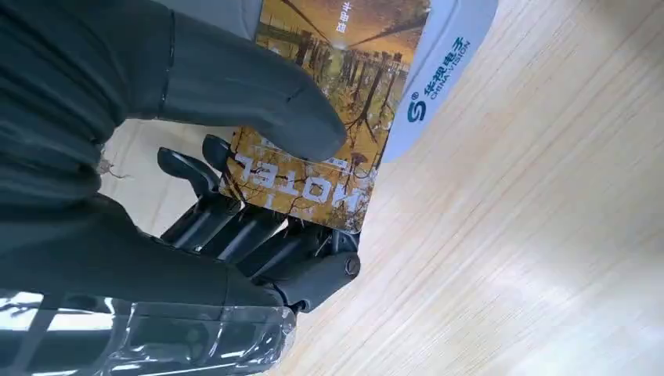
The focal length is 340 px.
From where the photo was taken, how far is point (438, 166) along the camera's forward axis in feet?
0.532

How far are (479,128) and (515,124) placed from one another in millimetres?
18

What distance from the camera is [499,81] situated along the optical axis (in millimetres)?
144

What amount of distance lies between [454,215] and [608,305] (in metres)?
0.178

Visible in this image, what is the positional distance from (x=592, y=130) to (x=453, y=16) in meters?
0.104

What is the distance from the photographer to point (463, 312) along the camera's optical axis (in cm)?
23.0

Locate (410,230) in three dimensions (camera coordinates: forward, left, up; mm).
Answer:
(182, -42, -21)

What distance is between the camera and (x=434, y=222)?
18.2cm

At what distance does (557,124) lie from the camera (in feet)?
0.524

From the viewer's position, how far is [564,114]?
158mm

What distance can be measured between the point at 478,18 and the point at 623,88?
92 mm

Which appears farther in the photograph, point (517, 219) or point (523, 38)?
point (517, 219)

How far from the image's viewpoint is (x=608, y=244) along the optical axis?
0.215 meters

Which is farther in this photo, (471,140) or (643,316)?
(643,316)

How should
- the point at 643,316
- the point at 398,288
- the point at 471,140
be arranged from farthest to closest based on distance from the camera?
the point at 643,316 > the point at 398,288 > the point at 471,140

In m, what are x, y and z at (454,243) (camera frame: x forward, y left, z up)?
(0.192, -0.069, -0.030)

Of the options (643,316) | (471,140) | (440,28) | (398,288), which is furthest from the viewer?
(643,316)

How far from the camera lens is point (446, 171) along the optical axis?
165mm

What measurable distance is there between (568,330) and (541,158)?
17.9 centimetres

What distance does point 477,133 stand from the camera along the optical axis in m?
0.156

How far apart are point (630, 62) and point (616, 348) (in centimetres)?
26.8

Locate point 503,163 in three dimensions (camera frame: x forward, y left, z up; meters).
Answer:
(0.167, -0.085, 0.014)

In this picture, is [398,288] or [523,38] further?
[398,288]
